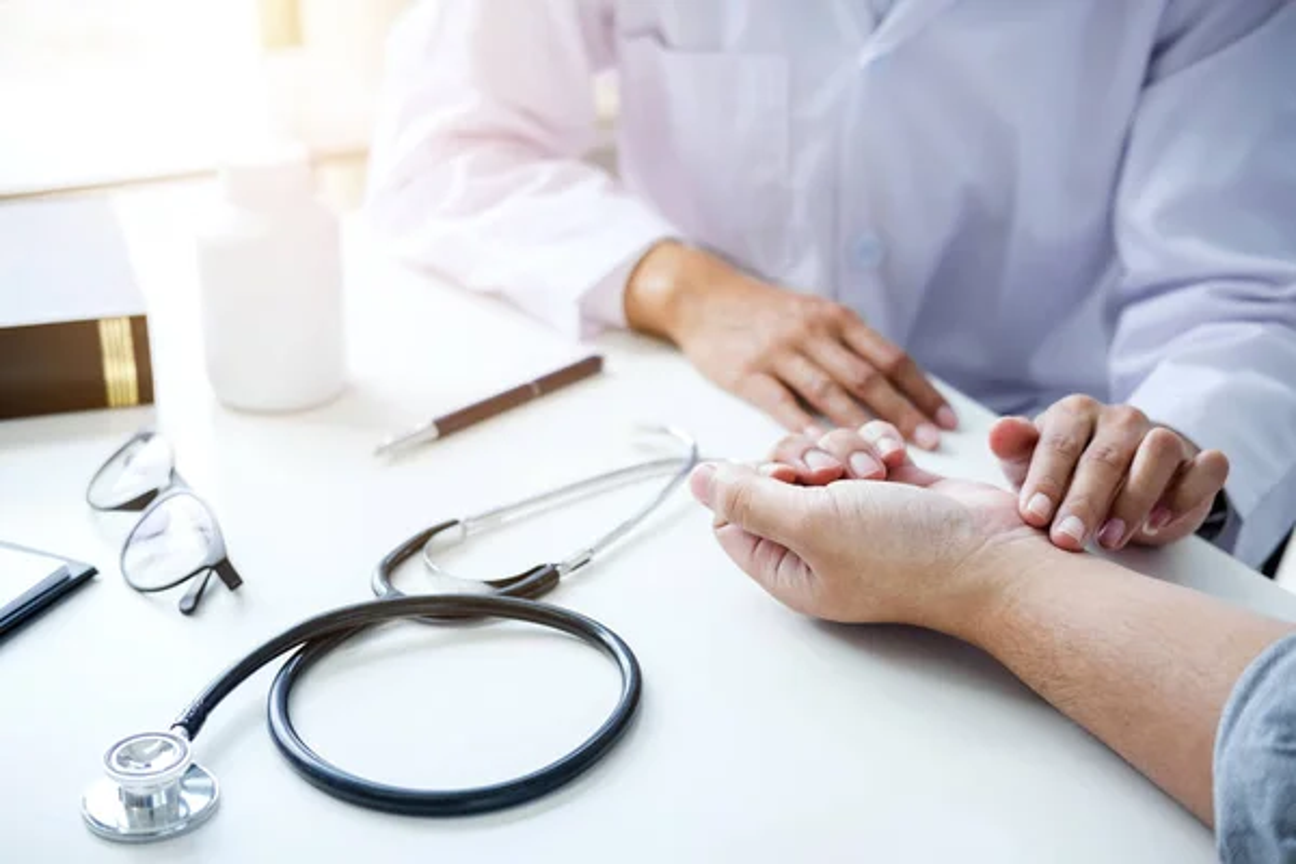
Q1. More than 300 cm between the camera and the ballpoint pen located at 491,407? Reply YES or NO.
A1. NO

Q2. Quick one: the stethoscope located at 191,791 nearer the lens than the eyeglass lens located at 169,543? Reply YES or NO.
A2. YES

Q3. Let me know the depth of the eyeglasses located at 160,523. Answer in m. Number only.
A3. 1.13

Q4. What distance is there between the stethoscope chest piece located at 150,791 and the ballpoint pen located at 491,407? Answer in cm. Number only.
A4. 42

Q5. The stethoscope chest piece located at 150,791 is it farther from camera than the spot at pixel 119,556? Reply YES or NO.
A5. NO

